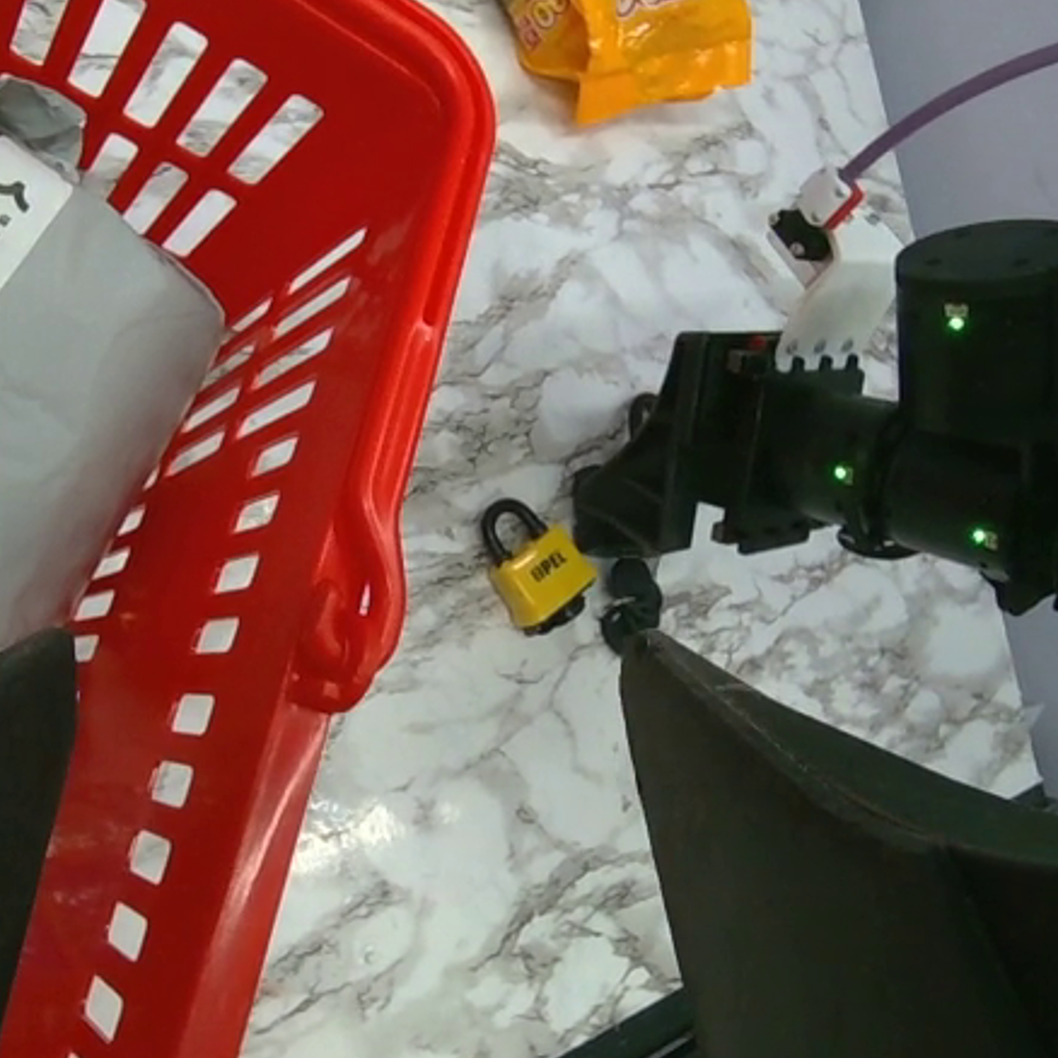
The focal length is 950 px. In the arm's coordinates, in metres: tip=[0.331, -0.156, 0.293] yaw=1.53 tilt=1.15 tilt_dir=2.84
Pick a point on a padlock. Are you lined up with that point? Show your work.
Padlock: pixel (542, 580)
Going straight down, the gripper lands at: (196, 673)
Gap right in the picture ≈ 0.236 m
Gap up in the picture ≈ 0.060 m
Picture right, in the arm's axes = (cos(yaw), sin(yaw)) = (cos(1.53), sin(1.53)) = (0.041, 0.999)
Picture up, in the arm's axes = (-sin(yaw), cos(yaw)) = (-0.999, 0.041)
Move = gap right * picture right + gap up * picture up = 0.236 * (0.041, 0.999) + 0.060 * (-0.999, 0.041) = (-0.050, 0.238) m
Target = tip + move = (0.331, -0.156) + (-0.050, 0.238) = (0.281, 0.082) m
Distance to move = sqrt((-0.050)^2 + 0.238^2) = 0.243 m
Lined up (within 0.02 m)? 0.243 >= 0.02, so no
